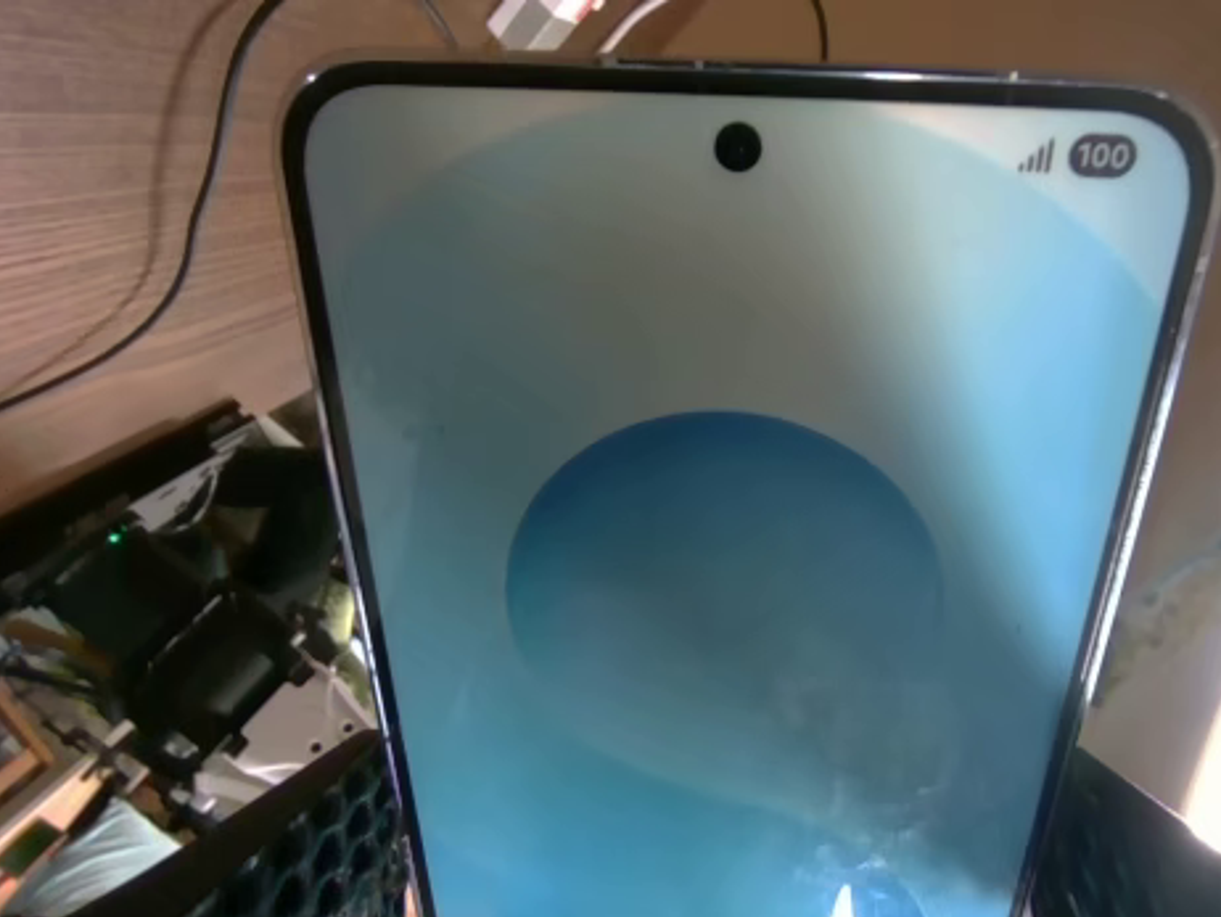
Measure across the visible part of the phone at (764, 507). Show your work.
Actual span ~ 7.1 cm
Edge pixels: (344, 507), (1137, 507)
Span in the image = 1137 - 344 = 793 px
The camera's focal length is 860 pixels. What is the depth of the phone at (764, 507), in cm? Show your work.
Distance from the camera = focal length * actual span / span in the image = 860 * 7.1 / 793 = 7.7 cm
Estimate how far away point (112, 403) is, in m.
0.429
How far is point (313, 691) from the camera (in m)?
0.474
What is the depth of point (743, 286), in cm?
6.9
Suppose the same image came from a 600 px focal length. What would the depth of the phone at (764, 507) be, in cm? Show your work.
Distance from the camera = focal length * actual span / span in the image = 600 * 7.1 / 793 = 5.4 cm
